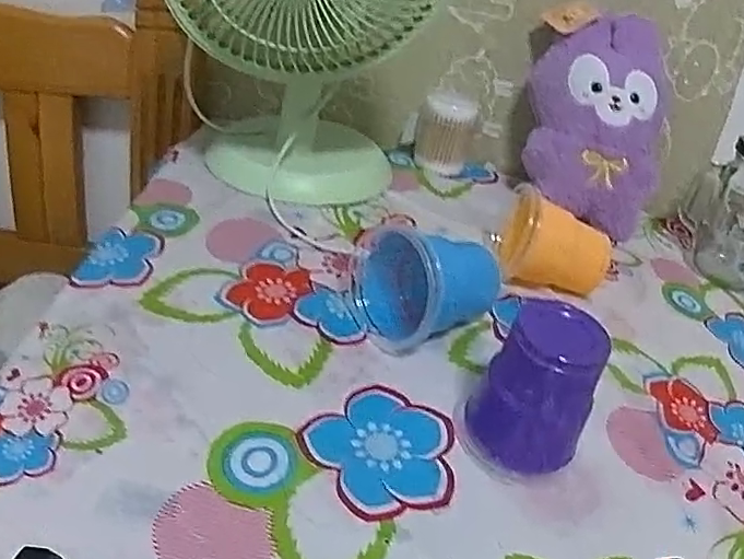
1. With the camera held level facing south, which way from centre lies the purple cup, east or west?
west
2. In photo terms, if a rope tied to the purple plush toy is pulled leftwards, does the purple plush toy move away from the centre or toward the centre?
toward the centre
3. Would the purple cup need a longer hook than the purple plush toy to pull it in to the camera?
no
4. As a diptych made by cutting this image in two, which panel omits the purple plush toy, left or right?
left
